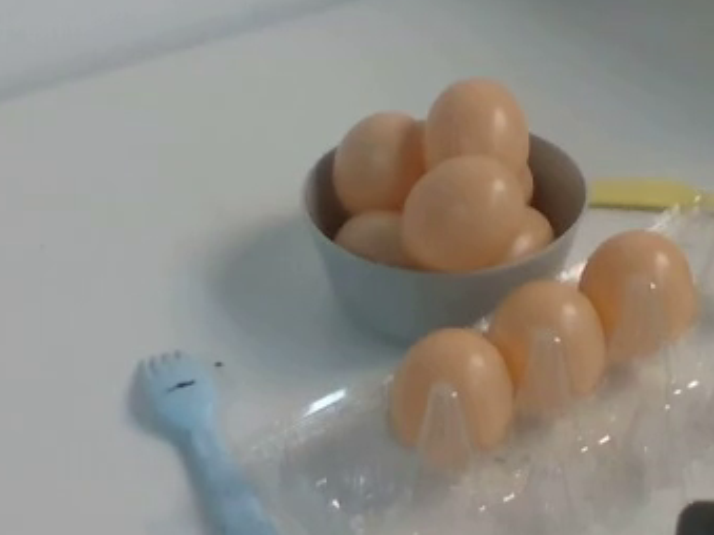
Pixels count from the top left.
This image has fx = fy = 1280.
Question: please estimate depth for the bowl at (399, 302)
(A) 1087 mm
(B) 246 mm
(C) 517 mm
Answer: (C)

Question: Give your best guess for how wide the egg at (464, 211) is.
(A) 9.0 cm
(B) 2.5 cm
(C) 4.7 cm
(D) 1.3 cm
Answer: (C)

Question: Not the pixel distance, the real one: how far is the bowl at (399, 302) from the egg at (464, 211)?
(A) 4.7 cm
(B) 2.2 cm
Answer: (A)

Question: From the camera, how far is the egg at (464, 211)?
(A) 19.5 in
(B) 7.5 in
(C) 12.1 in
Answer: (A)

